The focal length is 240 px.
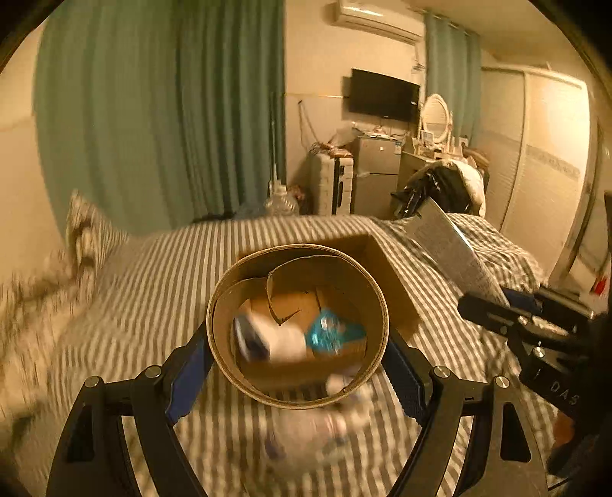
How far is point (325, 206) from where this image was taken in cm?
181.8

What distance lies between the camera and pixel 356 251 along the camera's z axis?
1.251ft

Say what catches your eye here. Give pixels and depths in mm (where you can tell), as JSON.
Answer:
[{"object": "blue packet", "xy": [329, 333]}, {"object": "white roll", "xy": [268, 337], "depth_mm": 236}, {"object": "brown cardboard tape ring", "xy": [295, 398]}, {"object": "open cardboard box", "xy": [394, 283], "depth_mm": 300}, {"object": "blurred clear container", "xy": [306, 432]}, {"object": "crumpled floral blanket", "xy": [23, 291]}]

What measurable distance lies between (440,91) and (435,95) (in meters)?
0.110

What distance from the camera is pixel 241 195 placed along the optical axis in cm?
213.3

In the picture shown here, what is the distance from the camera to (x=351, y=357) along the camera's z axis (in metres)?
0.234

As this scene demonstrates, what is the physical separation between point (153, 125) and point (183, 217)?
2.750ft

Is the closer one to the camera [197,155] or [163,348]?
[163,348]

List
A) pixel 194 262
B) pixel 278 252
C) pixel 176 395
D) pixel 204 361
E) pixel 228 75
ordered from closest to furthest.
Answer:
pixel 176 395
pixel 204 361
pixel 278 252
pixel 194 262
pixel 228 75

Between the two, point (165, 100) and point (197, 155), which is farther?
point (197, 155)

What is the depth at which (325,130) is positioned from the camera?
184.4 centimetres

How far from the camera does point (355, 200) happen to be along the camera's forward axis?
1.839 metres

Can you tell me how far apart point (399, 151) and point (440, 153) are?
55.6cm

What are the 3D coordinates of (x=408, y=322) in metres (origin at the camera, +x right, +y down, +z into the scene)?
(0.138, 0.076, 0.264)

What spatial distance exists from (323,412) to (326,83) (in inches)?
87.24

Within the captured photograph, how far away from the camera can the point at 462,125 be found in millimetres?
1773

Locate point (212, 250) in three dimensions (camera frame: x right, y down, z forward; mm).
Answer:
(-195, -26, 521)

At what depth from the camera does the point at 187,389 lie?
7.2 cm
